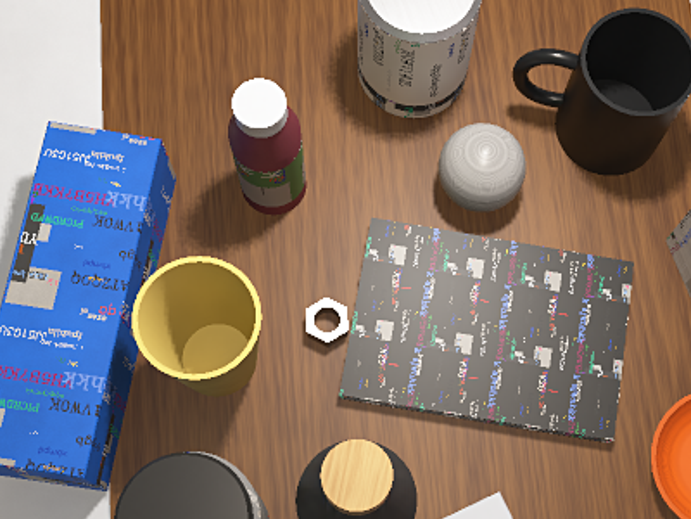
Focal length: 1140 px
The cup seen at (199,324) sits 71.8 cm from the camera.
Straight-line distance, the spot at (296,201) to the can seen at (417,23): 14.5 cm.
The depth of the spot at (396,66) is 70.5 cm.
